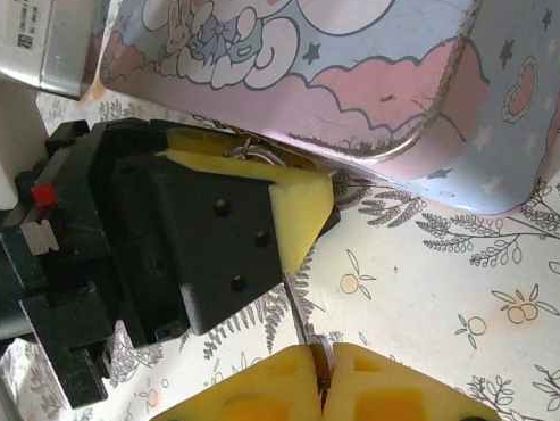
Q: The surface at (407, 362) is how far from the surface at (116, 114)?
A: 30.9 centimeters.
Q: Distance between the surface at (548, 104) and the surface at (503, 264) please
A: 5.0 centimeters.
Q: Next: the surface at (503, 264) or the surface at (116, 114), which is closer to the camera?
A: The surface at (503, 264).
